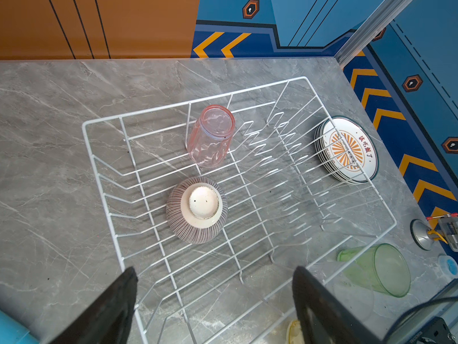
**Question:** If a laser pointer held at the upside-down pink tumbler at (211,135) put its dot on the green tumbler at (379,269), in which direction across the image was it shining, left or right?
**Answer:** right

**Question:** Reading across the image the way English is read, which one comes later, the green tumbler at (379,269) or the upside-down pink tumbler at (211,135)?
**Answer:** the green tumbler

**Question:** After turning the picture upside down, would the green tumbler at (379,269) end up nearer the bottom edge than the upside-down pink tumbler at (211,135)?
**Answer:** no

